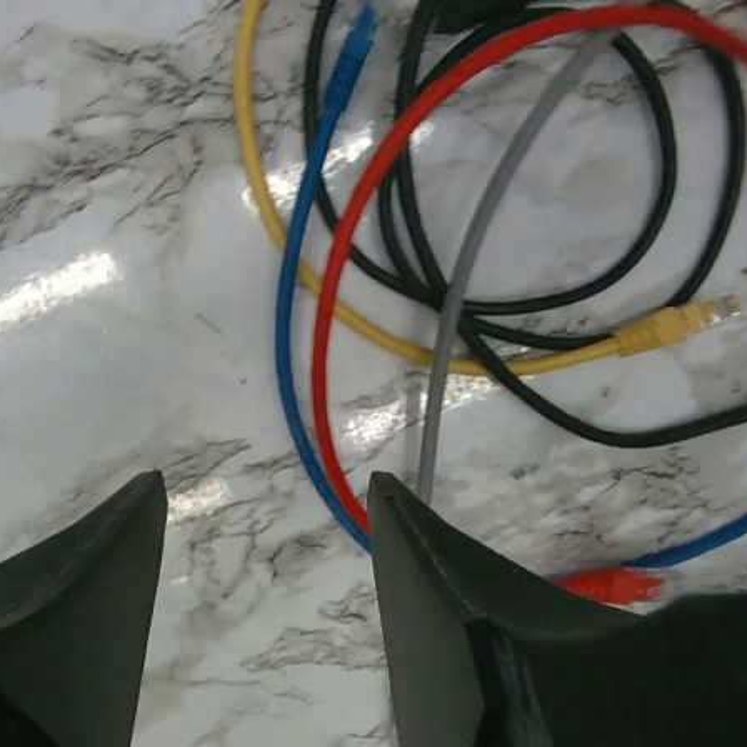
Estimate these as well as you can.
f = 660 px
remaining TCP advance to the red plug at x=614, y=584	3.0 centimetres
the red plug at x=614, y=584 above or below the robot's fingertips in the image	below
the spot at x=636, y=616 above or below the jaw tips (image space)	below
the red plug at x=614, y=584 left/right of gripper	right
